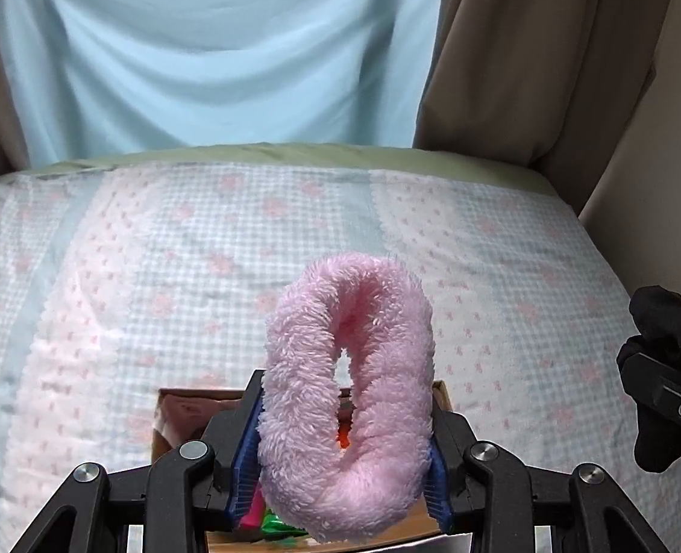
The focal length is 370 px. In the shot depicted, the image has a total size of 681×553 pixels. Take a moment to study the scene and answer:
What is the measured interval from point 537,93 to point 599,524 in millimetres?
943

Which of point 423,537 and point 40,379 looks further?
point 40,379

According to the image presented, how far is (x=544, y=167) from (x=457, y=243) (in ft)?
1.658

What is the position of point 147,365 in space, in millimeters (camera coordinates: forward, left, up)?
(463, 272, -125)

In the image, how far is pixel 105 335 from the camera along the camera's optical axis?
481mm

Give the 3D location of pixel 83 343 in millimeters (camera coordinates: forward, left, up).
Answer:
(465, 395, -99)

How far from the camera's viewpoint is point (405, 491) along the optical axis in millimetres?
74

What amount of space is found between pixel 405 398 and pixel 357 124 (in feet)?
3.563

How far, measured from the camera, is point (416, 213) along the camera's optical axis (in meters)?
0.716

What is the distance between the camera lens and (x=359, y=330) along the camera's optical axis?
0.096m

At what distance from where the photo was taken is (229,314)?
534mm

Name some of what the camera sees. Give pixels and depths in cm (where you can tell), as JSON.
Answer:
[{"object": "fluffy pink ring", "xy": [346, 400]}, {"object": "blue-and-pink checked quilt", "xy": [98, 311], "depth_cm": 50.4}]

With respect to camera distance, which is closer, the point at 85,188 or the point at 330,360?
the point at 330,360

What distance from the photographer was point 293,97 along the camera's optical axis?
95.9cm

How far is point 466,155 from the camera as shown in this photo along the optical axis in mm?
923

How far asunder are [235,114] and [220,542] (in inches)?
40.14

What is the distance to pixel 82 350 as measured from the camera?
45.7 centimetres

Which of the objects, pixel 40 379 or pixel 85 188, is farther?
pixel 85 188
